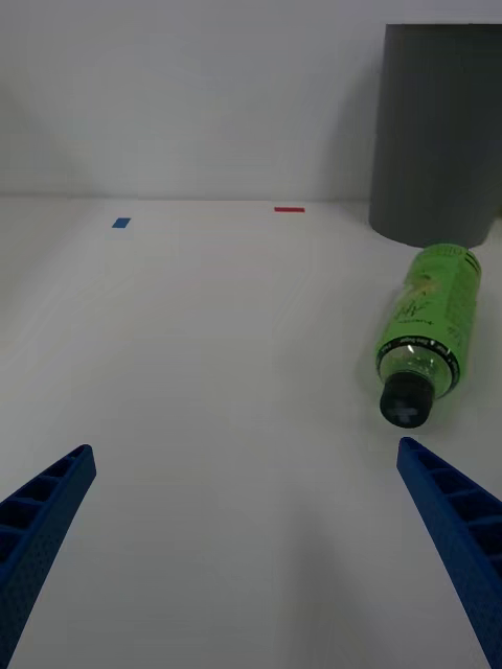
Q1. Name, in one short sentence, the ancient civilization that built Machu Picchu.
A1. The Inca civilization built Machu Picchu.

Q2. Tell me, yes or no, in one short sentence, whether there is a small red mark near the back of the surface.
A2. Yes, there is a small red mark near the back of the surface.

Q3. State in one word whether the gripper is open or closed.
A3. Open

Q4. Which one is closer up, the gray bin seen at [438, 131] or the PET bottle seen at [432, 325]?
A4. The PET bottle is in front.

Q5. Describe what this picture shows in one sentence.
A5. A green-labelled bottle with a black cap lies on a white surface near a dark gray cylindrical container, with two blue gripper fingers at the bottom edges and small blue and red marks near the back.

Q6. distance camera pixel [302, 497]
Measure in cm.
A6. 24 cm.

